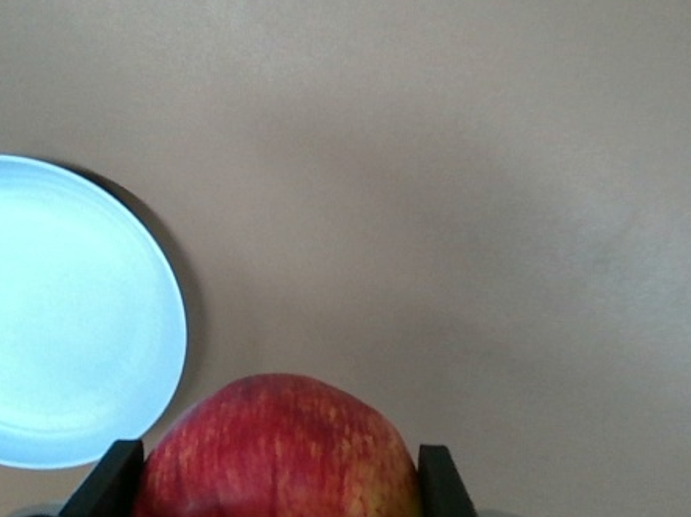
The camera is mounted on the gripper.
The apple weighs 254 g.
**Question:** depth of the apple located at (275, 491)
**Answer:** The apple located at (275, 491) sits about 11.8 centimetres away.

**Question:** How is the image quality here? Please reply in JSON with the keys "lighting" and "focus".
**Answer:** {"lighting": "uneven, with a bright plate and soft shadows on the surface", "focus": "slightly soft"}

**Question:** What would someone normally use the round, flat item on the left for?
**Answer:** It is normally used for serving or holding food.

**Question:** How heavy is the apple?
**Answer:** 254 g

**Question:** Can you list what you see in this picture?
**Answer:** I see an apple, a light blue plate, a plain brownish surface and the dark fingers of a gripper.

